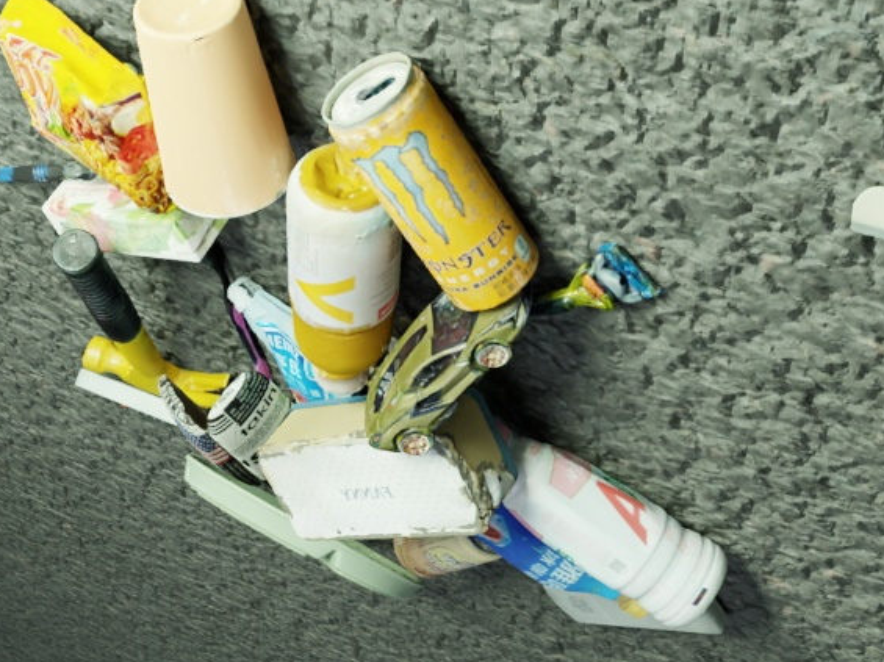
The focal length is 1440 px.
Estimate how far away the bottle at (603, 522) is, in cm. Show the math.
Edge pixels: (502, 500), (719, 631)
True size across the view ≈ 17.6 cm
Size in pixels = sqrt((719 - 502)^2 + (631 - 500)^2) = 253 px
Depth = focal length * true size / size in pixels = 1440 * 17.6 / 253 = 100.2 cm
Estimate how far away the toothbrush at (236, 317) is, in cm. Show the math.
Edge pixels: (210, 247), (264, 376)
True size across the view ≈ 10.4 cm
Size in pixels = sqrt((264 - 210)^2 + (376 - 247)^2) = 140 px
Depth = focal length * true size / size in pixels = 1440 * 10.4 / 140 = 107.0 cm
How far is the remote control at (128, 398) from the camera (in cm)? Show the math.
Edge pixels: (76, 376), (168, 413)
True size across the view ≈ 8.5 cm
Size in pixels = sqrt((168 - 76)^2 + (413 - 376)^2) = 99 px
Depth = focal length * true size / size in pixels = 1440 * 8.5 / 99 = 123.6 cm
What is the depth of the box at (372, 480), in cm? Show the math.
Edge pixels: (266, 480), (510, 469)
True size across the view ≈ 16.7 cm
Size in pixels = sqrt((510 - 266)^2 + (480 - 469)^2) = 244 px
Depth = focal length * true size / size in pixels = 1440 * 16.7 / 244 = 98.6 cm
